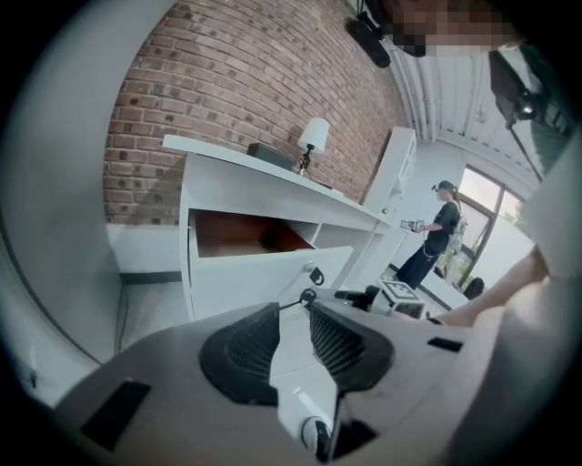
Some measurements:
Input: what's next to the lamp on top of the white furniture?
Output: a dark box
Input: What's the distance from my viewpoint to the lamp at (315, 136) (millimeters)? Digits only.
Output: 626
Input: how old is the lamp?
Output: can't tell from a photo
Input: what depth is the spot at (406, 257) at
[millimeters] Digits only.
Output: 2074
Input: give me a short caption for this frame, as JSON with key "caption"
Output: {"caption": "Wrist-camera view of a gripper in front of a white cabinet with an open drawer, against a brick wall"}
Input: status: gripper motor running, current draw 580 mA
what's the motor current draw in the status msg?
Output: The gripper motor is drawing 580 mA.
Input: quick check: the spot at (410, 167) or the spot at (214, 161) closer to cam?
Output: spot at (214, 161)
